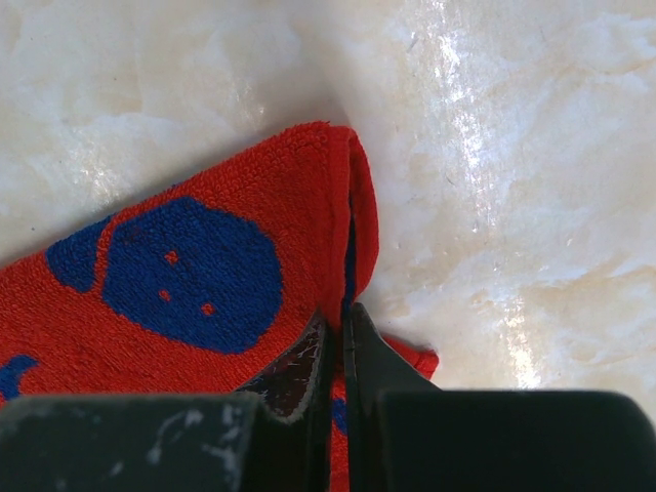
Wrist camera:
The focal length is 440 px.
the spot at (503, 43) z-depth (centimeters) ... 10.9
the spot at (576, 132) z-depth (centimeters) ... 11.9
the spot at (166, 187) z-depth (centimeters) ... 13.1
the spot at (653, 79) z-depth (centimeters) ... 11.1
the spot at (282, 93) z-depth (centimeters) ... 11.7
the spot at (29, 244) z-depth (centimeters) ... 14.2
